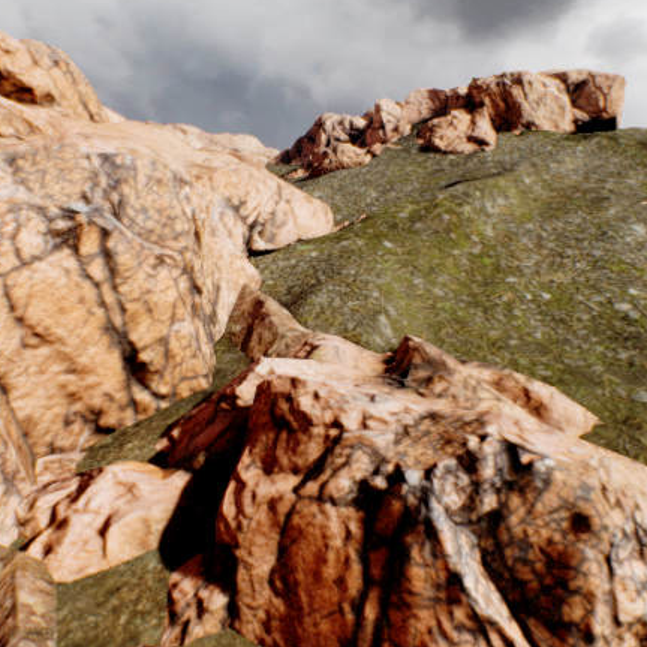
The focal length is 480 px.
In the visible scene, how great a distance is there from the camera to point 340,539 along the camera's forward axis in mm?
15423

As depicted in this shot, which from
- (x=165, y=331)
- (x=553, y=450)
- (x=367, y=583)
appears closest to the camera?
(x=367, y=583)

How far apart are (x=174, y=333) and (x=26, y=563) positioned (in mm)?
13055

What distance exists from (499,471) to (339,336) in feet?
62.6

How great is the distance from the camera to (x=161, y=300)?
26624 mm

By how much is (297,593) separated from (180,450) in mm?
10522

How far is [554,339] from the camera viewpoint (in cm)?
3620

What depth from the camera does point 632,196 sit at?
59420 mm

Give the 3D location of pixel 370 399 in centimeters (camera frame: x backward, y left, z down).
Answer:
(-1909, -182, 290)

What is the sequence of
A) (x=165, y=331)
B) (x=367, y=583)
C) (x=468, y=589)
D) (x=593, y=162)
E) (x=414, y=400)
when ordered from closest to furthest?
(x=468, y=589) < (x=367, y=583) < (x=414, y=400) < (x=165, y=331) < (x=593, y=162)

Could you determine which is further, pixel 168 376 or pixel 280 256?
pixel 280 256

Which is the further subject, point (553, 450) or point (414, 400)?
point (414, 400)

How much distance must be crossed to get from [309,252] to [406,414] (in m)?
29.0

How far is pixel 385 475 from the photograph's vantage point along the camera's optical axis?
15.9 metres

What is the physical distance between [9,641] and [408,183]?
231 ft

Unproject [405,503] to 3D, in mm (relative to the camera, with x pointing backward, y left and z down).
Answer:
(-14711, -2399, 5301)

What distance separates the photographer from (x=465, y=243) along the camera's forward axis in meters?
48.1

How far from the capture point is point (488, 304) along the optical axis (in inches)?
1602

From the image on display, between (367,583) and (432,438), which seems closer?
(367,583)

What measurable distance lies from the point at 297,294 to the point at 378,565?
25.9 metres

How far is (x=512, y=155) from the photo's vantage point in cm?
7461

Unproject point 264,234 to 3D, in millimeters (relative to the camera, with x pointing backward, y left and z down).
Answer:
(-47070, 5948, -8991)

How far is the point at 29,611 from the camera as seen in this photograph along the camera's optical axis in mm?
16011
